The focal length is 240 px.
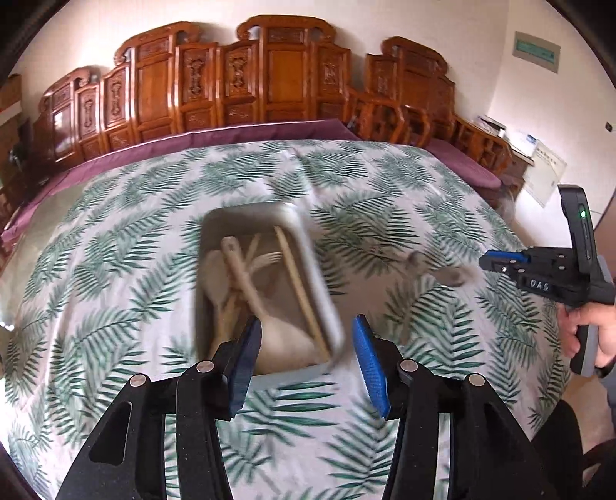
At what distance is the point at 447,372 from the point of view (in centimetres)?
21.2

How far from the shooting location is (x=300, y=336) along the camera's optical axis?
0.213 metres

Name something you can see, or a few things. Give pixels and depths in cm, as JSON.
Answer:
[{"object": "grey bin", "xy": [266, 285], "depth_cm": 27.4}]

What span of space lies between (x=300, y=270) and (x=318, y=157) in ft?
1.136

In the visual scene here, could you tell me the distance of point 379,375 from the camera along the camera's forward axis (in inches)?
3.07

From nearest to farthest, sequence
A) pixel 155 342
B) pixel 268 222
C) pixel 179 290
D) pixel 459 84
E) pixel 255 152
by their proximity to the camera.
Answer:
pixel 155 342 → pixel 179 290 → pixel 268 222 → pixel 255 152 → pixel 459 84

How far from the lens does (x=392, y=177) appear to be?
1.633ft

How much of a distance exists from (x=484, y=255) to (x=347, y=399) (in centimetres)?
22.6

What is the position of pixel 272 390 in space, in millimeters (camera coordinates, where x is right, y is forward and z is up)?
(-33, 195, -119)

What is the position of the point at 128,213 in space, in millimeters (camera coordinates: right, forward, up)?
(-336, 346, 91)

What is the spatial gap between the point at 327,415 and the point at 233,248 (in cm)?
20.3

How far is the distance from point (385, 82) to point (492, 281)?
1.304m

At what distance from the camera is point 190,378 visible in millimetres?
68

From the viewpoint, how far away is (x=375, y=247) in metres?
0.331

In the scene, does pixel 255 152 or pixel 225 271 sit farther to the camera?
pixel 255 152

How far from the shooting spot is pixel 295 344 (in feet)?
0.670

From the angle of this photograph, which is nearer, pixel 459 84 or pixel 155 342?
pixel 155 342

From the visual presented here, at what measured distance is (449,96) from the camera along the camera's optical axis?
1.098 m
